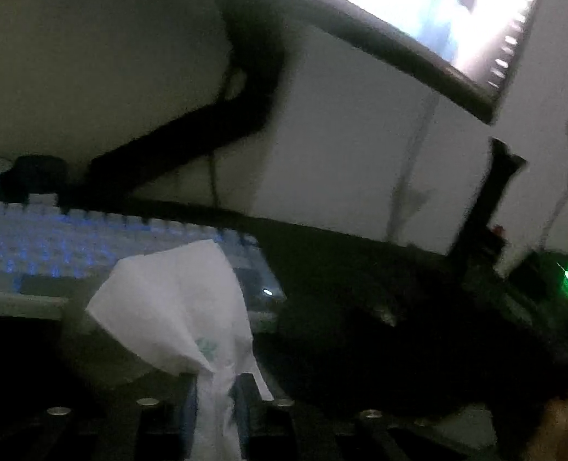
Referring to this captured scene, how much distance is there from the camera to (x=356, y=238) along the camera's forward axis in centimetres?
69.6

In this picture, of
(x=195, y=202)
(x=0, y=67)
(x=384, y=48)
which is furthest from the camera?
(x=195, y=202)

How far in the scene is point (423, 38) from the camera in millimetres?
295

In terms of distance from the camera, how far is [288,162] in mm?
592

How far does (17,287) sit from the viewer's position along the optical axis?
242 millimetres

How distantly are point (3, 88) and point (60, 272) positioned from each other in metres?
0.282

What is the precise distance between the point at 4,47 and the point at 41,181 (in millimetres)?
191

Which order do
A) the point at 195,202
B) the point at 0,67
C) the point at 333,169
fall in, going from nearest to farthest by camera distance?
the point at 0,67 → the point at 195,202 → the point at 333,169

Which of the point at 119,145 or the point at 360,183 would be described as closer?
the point at 119,145

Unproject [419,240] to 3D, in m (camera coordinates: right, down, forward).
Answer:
(0.276, 0.014, 0.796)

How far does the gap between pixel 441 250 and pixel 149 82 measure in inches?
26.36

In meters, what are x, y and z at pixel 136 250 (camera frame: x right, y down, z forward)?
(-0.126, 0.016, 0.334)

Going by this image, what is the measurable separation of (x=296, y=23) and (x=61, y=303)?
450 millimetres

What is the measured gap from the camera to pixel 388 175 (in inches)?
26.92

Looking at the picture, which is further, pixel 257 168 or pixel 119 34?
pixel 257 168

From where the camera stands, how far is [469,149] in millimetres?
735

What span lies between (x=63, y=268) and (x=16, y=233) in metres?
0.061

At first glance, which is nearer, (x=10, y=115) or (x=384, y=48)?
(x=384, y=48)

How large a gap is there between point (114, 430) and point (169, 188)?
0.465 meters

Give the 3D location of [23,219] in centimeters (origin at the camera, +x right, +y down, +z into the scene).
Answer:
(-22.4, -1.7, 30.4)

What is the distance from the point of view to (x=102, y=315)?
5.92 inches

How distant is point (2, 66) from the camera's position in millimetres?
368

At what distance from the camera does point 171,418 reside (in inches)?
3.63
